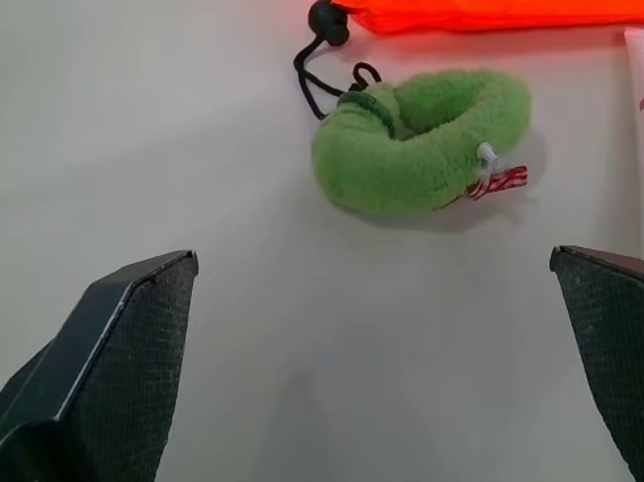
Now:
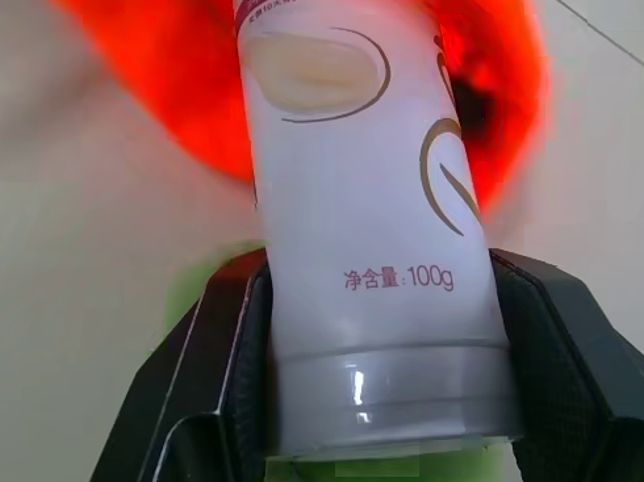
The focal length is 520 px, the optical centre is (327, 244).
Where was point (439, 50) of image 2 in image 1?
out of view
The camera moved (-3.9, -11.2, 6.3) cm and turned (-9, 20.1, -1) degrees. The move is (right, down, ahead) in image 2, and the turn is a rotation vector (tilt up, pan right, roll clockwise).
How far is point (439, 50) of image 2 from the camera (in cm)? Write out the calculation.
Match in image 1: out of view, so can't triangulate
Depth ≈ 10.7 cm
